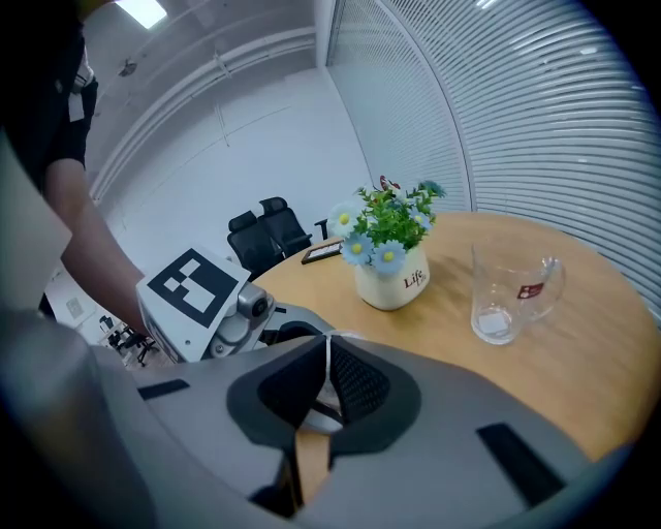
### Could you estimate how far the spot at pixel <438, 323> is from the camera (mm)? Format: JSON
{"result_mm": 171}

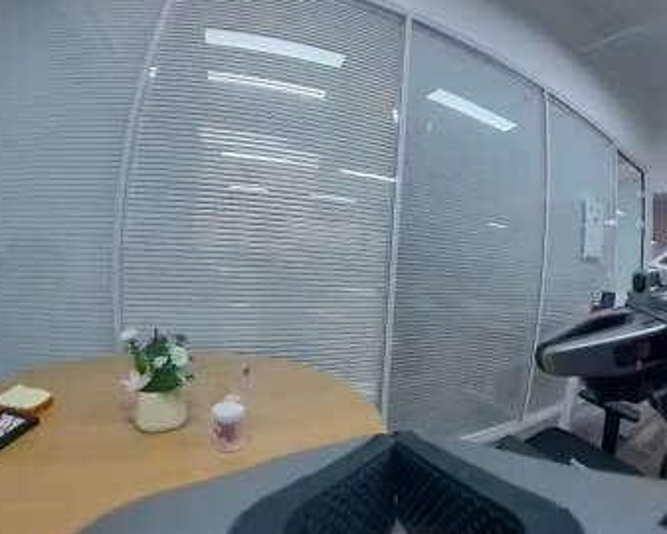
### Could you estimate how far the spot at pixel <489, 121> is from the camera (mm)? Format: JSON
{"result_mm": 1409}

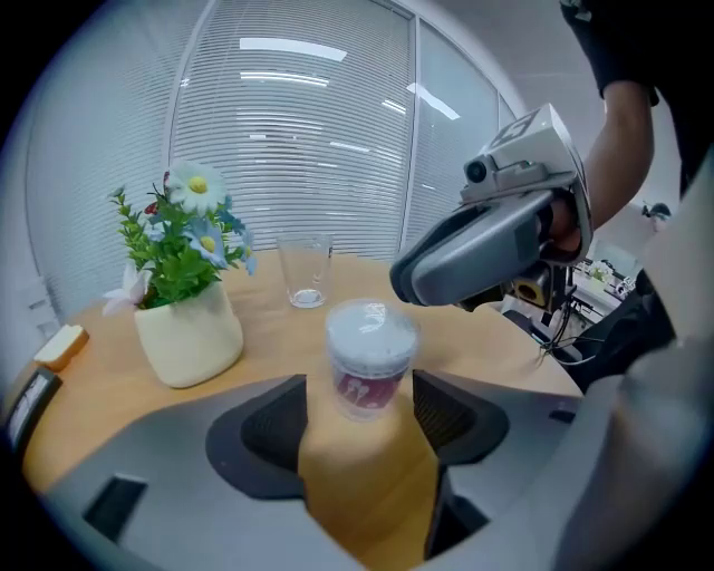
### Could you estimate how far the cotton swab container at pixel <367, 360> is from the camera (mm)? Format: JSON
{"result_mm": 80}

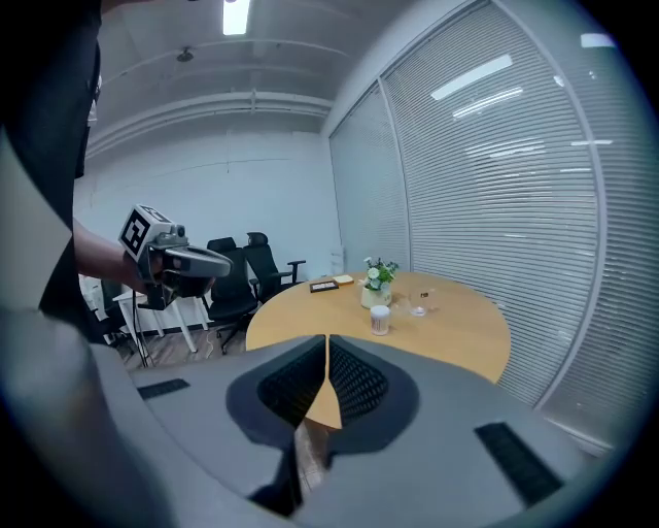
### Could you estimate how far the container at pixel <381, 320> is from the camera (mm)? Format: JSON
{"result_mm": 397}

